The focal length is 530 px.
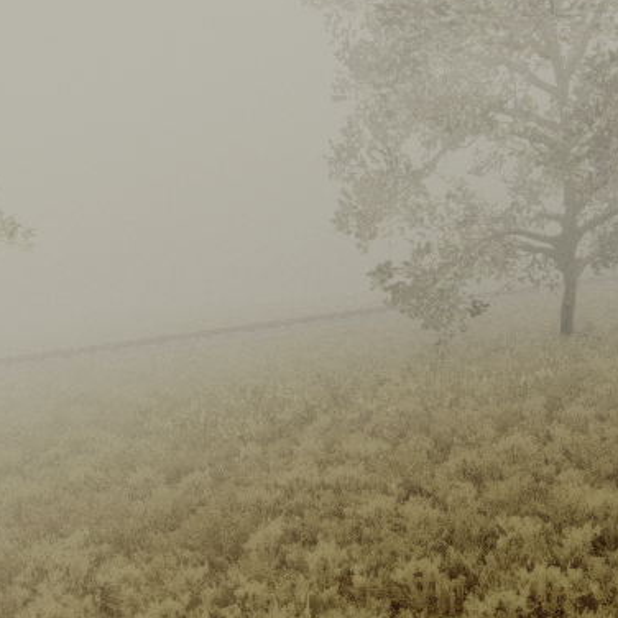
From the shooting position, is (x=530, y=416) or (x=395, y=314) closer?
(x=530, y=416)

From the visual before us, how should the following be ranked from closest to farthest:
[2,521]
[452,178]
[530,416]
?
[2,521] → [530,416] → [452,178]

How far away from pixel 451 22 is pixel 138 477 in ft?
33.2

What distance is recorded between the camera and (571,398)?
10.5 meters

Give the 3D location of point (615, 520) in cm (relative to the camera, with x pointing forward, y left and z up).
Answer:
(555, -366, -252)

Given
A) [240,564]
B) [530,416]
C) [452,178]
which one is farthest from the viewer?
[452,178]

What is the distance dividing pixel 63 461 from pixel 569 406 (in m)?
10.4

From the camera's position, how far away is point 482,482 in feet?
25.3

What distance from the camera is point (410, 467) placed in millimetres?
7701

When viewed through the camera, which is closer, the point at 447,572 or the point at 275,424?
the point at 447,572

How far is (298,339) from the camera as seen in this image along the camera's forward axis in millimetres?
25289

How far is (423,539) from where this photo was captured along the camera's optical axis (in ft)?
18.7

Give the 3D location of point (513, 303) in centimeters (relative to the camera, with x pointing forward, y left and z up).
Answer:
(2992, -1209, 26)

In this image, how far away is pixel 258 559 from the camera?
5947mm

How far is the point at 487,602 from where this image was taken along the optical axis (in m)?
4.23

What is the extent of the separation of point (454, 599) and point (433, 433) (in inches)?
188

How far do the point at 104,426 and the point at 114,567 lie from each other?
850 cm

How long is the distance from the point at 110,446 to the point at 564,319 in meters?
13.8

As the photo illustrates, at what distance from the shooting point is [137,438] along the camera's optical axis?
477 inches

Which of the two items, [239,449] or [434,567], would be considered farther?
[239,449]

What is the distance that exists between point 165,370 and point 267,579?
14347 mm

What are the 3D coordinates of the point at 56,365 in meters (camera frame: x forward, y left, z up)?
(25.48, 11.14, -2.81)

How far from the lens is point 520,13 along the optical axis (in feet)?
38.2
